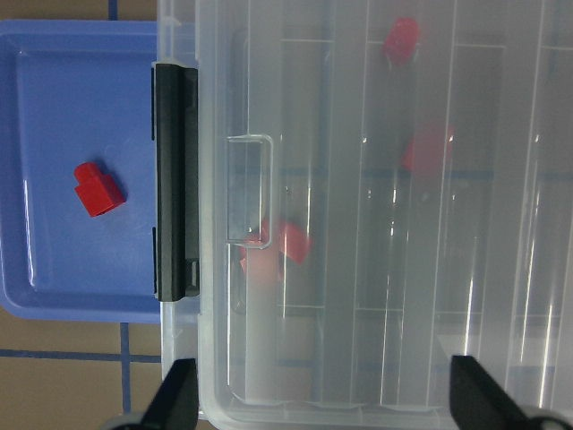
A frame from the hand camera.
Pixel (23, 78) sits 47.0 centimetres from the camera.
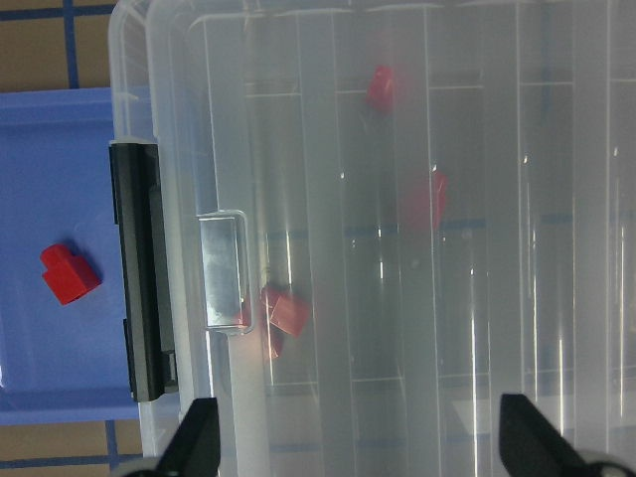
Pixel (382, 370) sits 31.6 centimetres from the camera.
